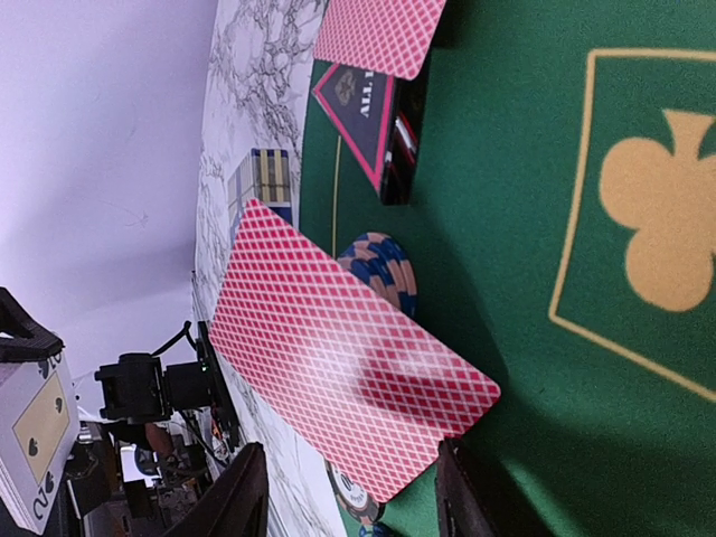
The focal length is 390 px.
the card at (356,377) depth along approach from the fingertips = 17 millimeters
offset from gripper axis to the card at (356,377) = Right 1 millimeter, then up 16 millimeters
